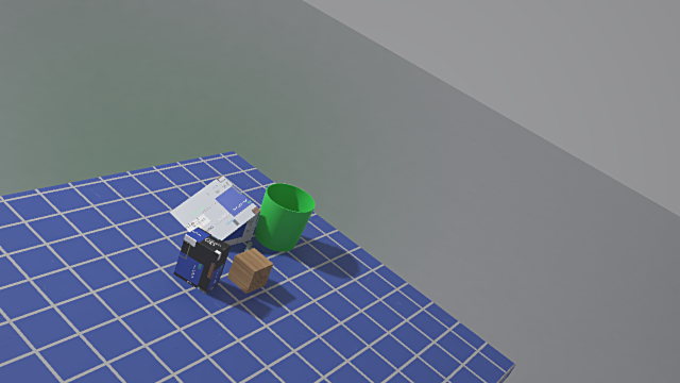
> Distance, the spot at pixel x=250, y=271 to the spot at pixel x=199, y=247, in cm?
9
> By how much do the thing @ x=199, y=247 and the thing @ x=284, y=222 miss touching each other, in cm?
14
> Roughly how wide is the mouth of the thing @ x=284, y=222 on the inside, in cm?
8
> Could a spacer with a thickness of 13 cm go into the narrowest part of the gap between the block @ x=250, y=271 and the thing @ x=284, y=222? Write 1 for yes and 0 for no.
0
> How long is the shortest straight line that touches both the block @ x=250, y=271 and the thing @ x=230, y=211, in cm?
6
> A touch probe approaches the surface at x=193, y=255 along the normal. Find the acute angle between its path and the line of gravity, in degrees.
90
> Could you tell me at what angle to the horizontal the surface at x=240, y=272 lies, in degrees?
90
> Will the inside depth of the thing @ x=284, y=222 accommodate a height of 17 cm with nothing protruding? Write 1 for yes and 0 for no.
0
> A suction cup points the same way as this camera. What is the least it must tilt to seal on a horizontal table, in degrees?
64
